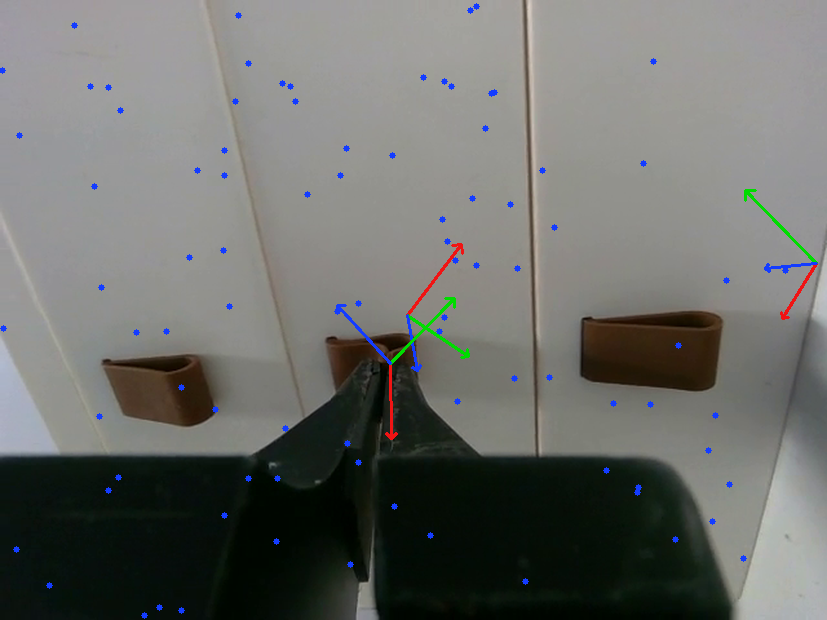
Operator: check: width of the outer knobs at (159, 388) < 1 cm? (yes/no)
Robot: No.
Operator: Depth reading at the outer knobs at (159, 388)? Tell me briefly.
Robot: Depth: 16 cm.
